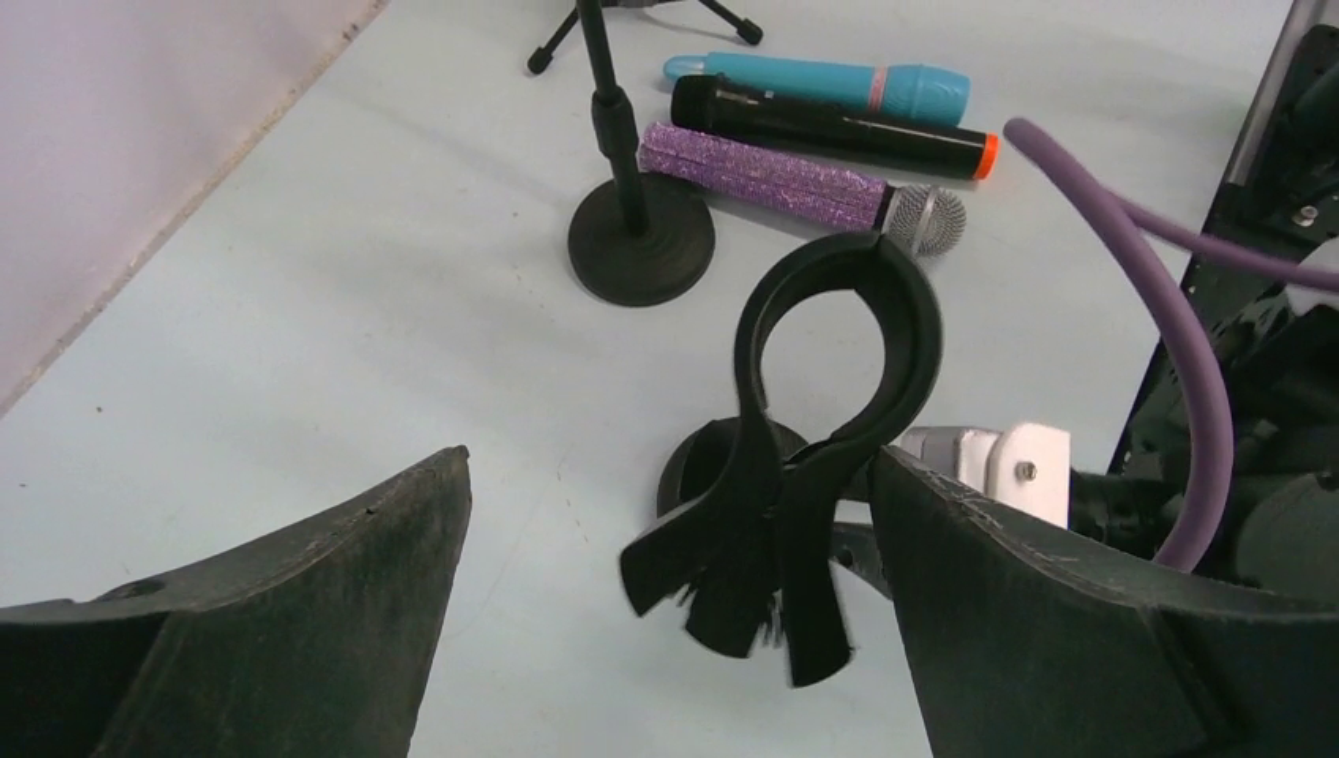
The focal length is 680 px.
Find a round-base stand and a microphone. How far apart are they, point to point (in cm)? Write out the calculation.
Round-base stand: pixel (633, 269), depth ≈ 48.9 cm
Microphone: pixel (722, 109), depth ≈ 50.4 cm
Difference in the image plane ≈ 13.8 cm
Depth difference = 50.4 - 48.9 = 1.5 cm
Distance = √(difference in the image plane² + depth difference²) = √(13.8² + 1.5²) = 13.9 cm
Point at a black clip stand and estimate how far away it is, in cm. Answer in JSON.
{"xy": [643, 229], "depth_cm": 49.4}
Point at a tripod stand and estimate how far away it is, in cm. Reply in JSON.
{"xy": [750, 32], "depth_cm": 56.7}
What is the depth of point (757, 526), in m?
0.155
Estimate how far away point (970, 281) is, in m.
0.481
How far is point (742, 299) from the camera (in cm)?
49.1
